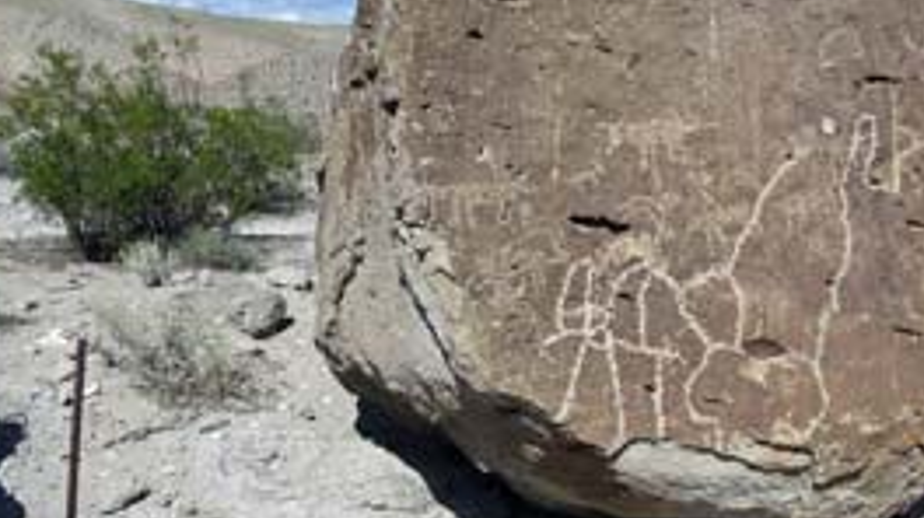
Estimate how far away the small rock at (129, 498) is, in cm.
434.8
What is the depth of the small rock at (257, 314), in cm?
558.2
